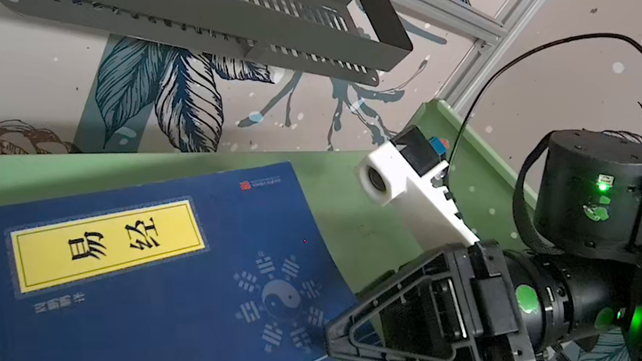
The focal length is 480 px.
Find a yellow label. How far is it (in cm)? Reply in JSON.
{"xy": [66, 252], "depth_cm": 23.6}
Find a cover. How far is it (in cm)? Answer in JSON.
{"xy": [172, 288], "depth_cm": 25.3}
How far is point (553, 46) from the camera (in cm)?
83.2
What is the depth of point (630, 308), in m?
0.298
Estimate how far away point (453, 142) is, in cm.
52.8
